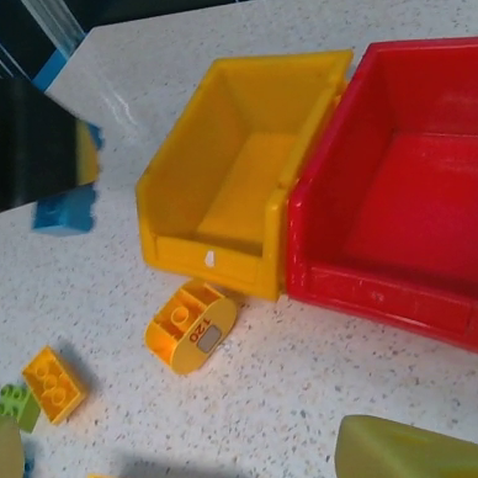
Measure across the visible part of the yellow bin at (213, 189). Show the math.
Actual span ≈ 18.0 cm
Edges: (197, 277), (265, 57)
Span in pixels = √((265 - 197)² + (277 - 57)²) = 230 px
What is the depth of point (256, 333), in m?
0.342
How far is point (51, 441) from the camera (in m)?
0.374
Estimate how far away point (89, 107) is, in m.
0.626
